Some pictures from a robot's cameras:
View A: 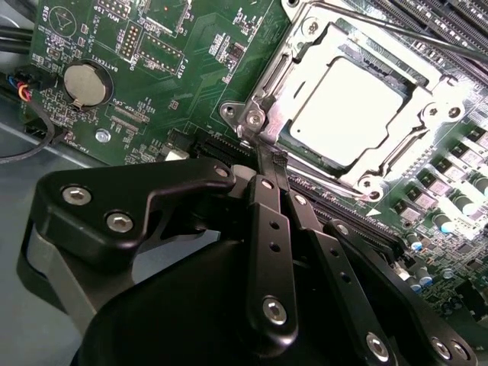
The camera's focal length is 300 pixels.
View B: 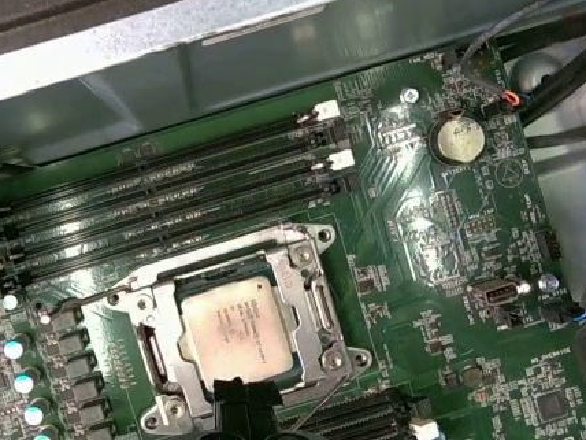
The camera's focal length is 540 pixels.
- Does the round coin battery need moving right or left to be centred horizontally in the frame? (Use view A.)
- Right.
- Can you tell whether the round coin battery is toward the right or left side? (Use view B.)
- Right.
